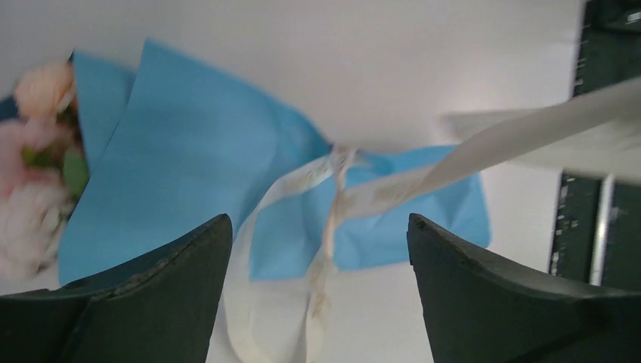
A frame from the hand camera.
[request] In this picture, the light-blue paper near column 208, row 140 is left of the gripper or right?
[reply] Left!
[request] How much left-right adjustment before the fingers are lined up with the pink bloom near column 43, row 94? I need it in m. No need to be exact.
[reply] 0.26 meters left, roughly.
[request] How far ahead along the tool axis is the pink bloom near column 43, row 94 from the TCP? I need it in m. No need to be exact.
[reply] Approximately 0.18 meters.
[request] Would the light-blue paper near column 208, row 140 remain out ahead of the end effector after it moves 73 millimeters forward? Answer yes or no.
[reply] yes
